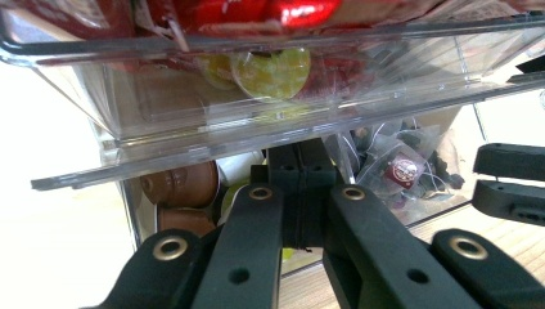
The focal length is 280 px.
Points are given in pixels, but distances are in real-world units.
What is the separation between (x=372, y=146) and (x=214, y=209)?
0.13 meters

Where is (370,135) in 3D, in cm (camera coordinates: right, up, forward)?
(7.8, 1.5, 22.1)

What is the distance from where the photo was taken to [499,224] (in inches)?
11.44

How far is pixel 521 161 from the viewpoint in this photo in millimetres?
186

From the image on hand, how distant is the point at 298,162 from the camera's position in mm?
91

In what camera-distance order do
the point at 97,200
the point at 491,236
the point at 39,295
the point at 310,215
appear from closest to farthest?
the point at 310,215 < the point at 39,295 < the point at 97,200 < the point at 491,236

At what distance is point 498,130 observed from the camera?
0.37 m

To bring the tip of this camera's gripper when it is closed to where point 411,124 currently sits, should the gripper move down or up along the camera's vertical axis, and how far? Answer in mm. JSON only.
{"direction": "up", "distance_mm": 28}

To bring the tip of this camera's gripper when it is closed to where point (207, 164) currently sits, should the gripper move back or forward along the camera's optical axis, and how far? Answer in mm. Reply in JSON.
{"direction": "forward", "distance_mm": 61}

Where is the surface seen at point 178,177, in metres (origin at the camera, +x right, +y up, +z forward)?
(-0.056, -0.013, 0.166)

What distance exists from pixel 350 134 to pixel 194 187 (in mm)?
119

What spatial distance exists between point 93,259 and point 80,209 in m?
0.04

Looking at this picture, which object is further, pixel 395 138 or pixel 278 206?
pixel 395 138

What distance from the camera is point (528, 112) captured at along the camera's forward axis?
411 millimetres

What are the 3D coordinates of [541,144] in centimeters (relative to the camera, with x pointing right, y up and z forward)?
(36.4, 1.3, 37.5)

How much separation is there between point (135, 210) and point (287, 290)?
13.9cm

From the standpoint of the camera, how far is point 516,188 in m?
0.16

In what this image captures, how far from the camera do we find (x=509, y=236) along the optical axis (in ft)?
0.94

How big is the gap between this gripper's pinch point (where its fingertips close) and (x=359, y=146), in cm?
12.1

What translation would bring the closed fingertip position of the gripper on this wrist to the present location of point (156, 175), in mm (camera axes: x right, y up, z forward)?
(-78, -10, 50)

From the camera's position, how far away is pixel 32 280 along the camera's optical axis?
196 mm

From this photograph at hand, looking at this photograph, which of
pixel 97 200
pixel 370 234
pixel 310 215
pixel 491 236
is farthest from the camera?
pixel 491 236

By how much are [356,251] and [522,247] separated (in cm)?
33.0

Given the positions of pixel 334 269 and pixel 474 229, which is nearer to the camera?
pixel 334 269

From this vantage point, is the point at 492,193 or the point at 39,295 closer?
the point at 492,193

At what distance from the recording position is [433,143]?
23.7 centimetres

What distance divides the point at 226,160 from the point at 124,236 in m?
0.12
